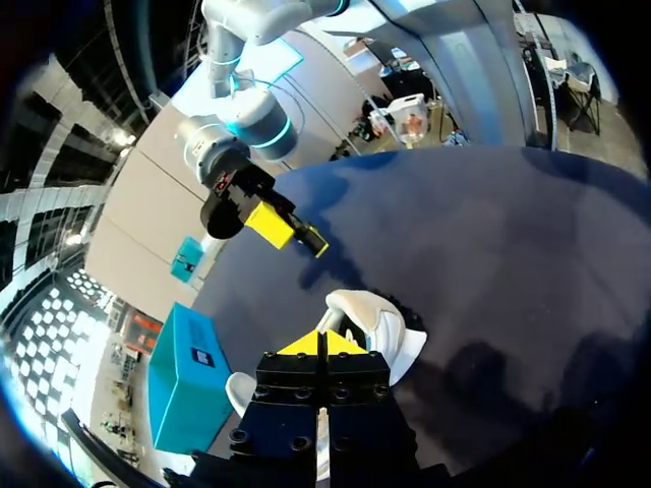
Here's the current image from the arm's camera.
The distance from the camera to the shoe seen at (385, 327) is 172 mm.
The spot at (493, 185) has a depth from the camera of 241 mm.
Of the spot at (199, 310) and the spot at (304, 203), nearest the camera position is the spot at (304, 203).
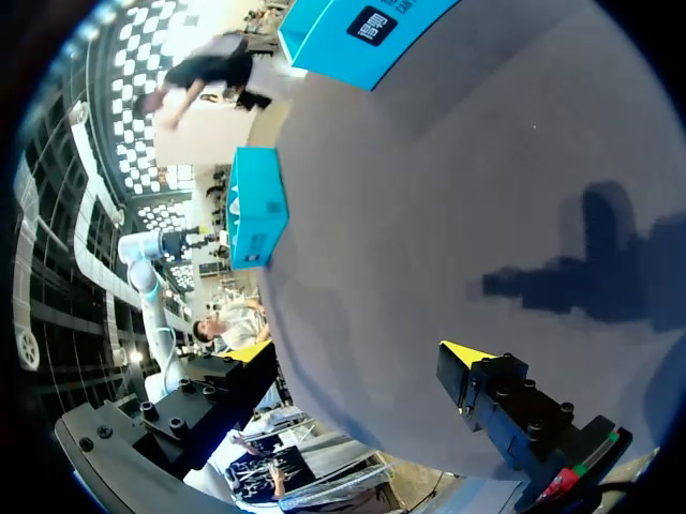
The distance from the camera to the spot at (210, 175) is 5629 mm.
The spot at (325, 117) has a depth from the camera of 408 mm.
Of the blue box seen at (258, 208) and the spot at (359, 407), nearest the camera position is the spot at (359, 407).
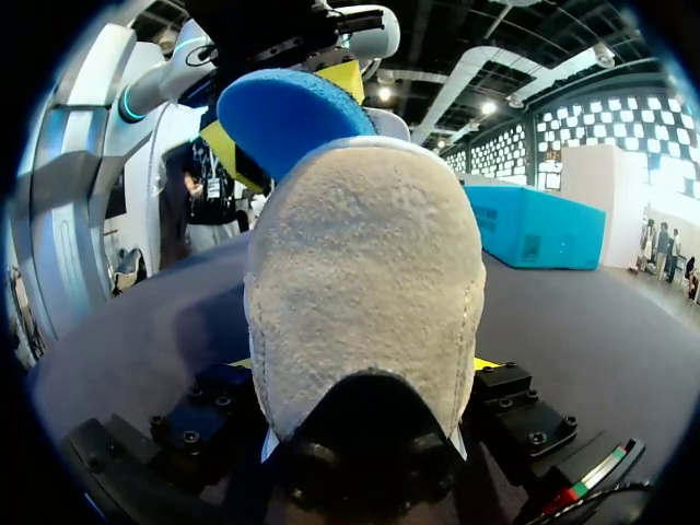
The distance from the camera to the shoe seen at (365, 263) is 53 mm.
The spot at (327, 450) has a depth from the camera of 42 mm.
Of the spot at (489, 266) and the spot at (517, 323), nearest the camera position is the spot at (517, 323).
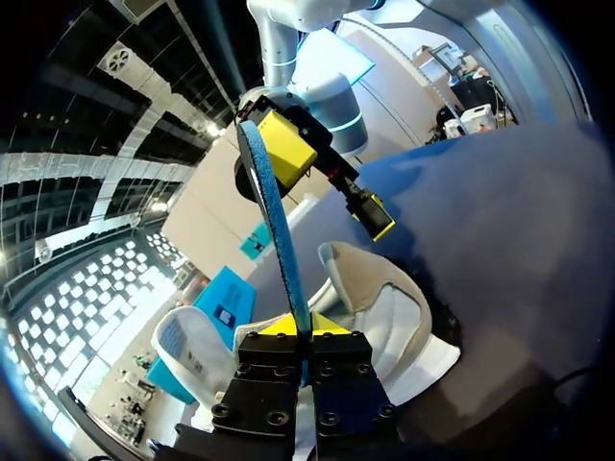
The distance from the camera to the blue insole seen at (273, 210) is 75 mm.
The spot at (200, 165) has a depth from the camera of 2029 mm.
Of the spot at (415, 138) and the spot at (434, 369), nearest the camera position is the spot at (434, 369).
